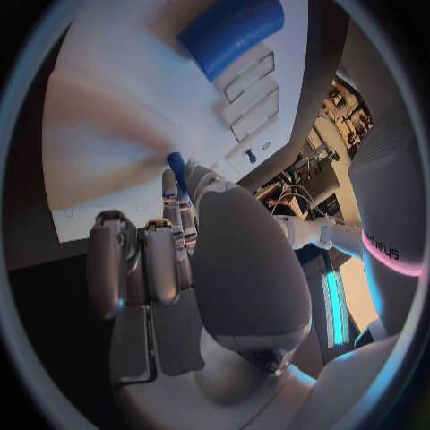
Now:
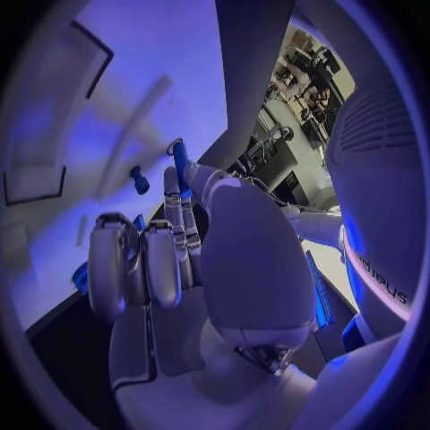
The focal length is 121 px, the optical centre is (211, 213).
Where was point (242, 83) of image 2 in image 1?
[301, 116]
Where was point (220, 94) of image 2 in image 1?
[291, 122]
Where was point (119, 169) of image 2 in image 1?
[244, 146]
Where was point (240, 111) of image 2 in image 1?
[297, 132]
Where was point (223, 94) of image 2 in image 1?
[292, 123]
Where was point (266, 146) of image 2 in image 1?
[311, 163]
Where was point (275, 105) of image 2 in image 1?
[323, 123]
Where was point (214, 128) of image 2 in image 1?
[282, 140]
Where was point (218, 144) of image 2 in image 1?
[279, 151]
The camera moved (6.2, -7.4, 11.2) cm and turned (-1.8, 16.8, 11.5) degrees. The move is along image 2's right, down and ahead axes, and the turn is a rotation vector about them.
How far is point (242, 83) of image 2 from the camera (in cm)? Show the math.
In image 1: (301, 116)
Lens distortion: too large to triangulate
Depth: about 13.2 cm
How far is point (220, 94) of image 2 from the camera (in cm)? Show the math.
In image 1: (291, 122)
Lens distortion: too large to triangulate
Depth: about 11.9 cm
